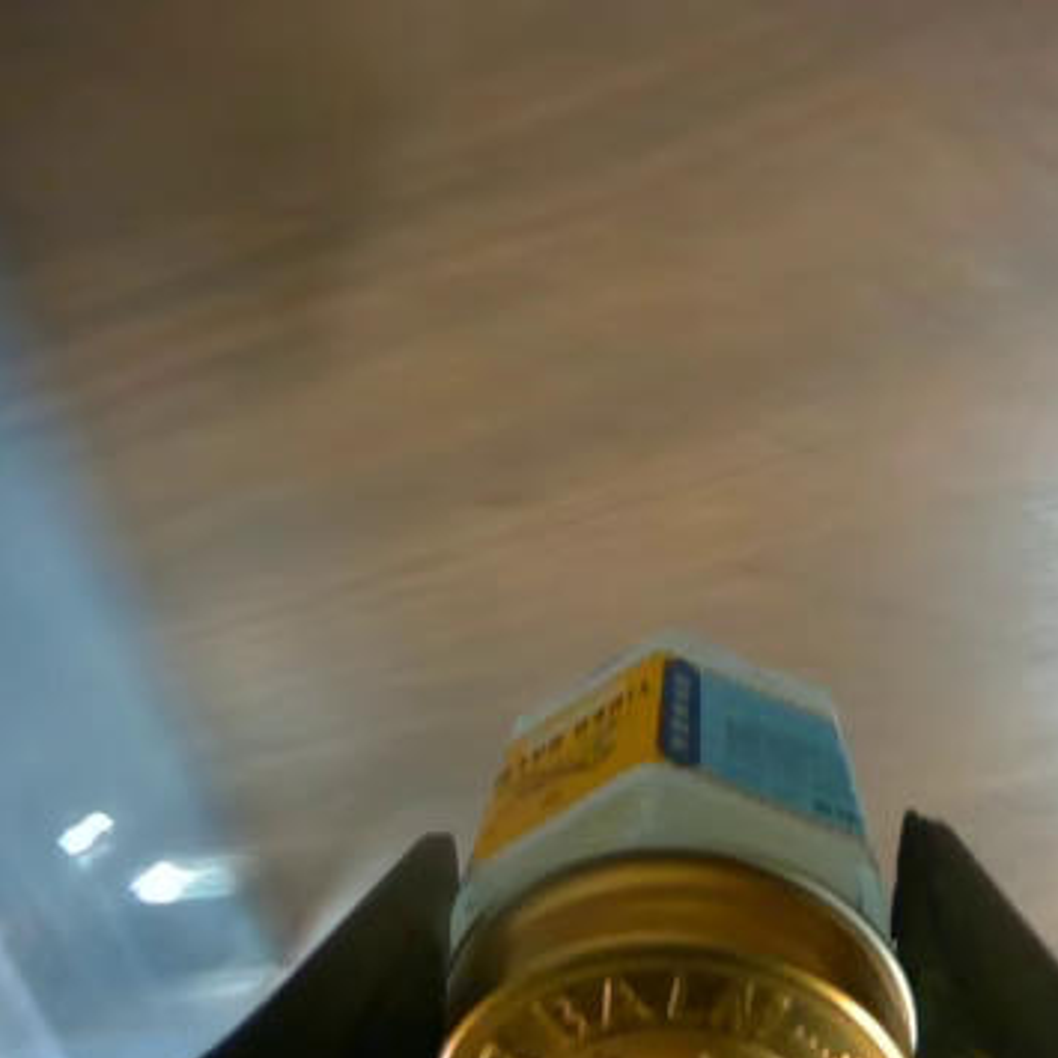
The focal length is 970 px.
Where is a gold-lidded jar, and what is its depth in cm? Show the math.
Location: (672, 958)
Edges: (454, 962), (895, 962)
Size in pixels = 895 - 454 = 441 px
Real size ~ 3.4 cm
Depth = focal length * real size / size in pixels = 970 * 3.4 / 441 = 7.5 cm
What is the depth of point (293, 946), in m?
0.322
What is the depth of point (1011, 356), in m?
0.232
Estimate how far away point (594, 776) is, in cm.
8.5
